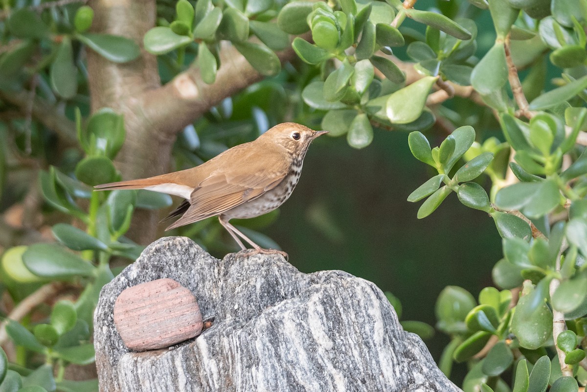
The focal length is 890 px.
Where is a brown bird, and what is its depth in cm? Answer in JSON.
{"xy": [236, 180], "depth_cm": 66.4}
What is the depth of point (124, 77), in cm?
72.9
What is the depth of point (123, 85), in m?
0.726
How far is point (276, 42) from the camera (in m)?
0.613
